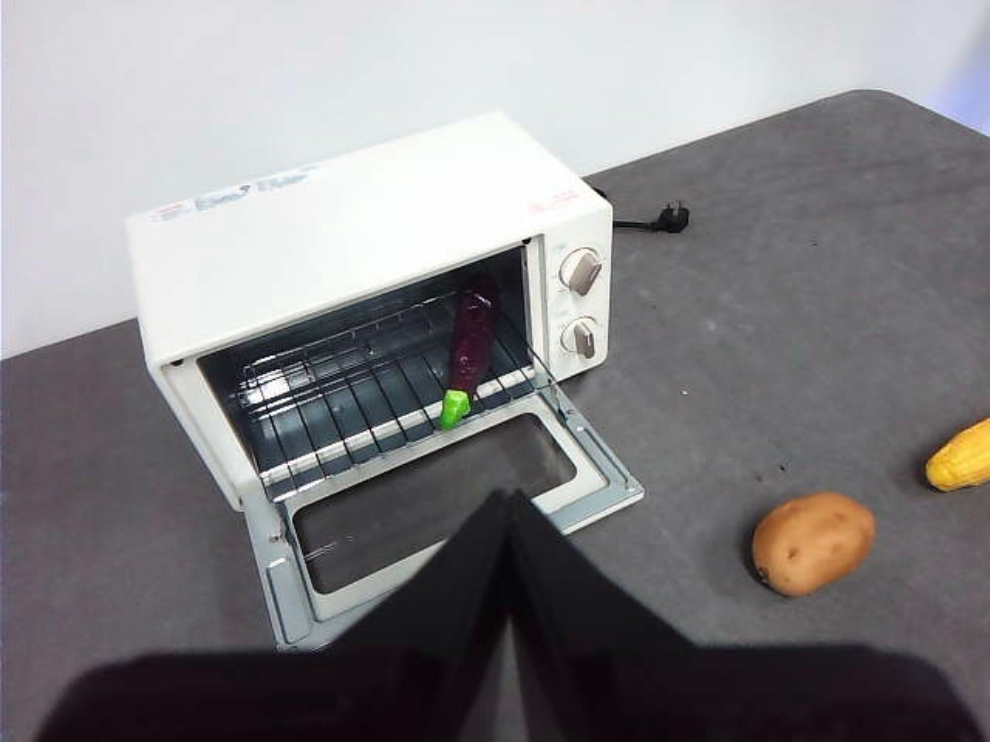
Determine the axial distance between the fingertips and the green cap.
408 millimetres

For this image, determine the depth of the potato.
498 millimetres

Which way, and how far, should the hand shift sideways to be centered on the potato?
Right by 215 millimetres

Does the end effector need a leftward or rightward shift to align with the green cap?
Left

